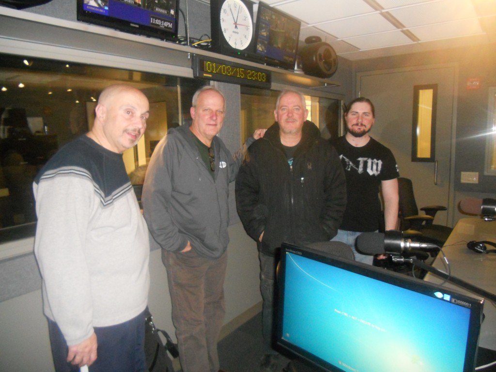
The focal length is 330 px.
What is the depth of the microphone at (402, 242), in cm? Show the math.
Opposite edges: (355, 248), (439, 245)
Real span parallel to the image plane ≈ 23.8 cm
Apparent span = √((439 − 355)² + (248 − 245)²) = 84 px
Distance = focal length × real span / apparent span = 330 × 23.8 / 84 = 93.5 cm
